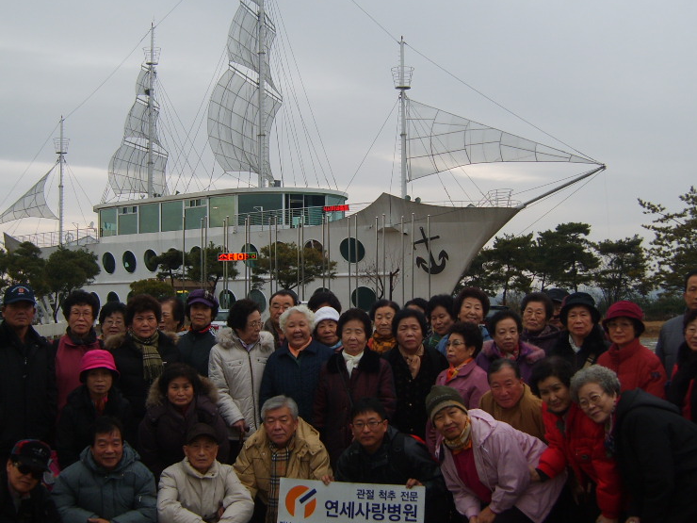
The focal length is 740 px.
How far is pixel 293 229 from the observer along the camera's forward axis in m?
30.5

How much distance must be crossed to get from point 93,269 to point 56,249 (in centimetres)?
603

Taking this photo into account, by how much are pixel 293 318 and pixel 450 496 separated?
1591 mm

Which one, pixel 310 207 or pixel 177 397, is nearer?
pixel 177 397

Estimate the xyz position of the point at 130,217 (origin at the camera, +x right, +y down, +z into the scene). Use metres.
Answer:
(-10.80, -2.20, 37.05)

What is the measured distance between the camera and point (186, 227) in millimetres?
33869

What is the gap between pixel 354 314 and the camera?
5259 mm

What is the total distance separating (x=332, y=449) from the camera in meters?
5.00

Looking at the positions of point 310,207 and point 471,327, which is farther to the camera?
point 310,207

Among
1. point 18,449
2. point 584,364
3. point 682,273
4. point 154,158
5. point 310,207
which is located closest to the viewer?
point 18,449

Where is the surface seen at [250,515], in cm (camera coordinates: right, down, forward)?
(-58, 151, 445)

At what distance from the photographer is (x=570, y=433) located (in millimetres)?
4062

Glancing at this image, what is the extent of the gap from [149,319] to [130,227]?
33.1 metres

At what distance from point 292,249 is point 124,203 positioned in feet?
40.7

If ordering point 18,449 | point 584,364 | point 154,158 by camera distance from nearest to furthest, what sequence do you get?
point 18,449 → point 584,364 → point 154,158

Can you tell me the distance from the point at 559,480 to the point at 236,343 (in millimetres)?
2390

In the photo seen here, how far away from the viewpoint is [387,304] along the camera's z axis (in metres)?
6.08

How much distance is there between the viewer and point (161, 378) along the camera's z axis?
15.4 feet

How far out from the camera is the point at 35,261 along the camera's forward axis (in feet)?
120

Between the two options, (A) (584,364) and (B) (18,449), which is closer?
(B) (18,449)

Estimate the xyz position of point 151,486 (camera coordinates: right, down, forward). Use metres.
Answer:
(-1.17, 1.34, 4.46)

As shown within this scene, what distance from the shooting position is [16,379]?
472cm

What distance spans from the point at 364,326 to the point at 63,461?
2124mm
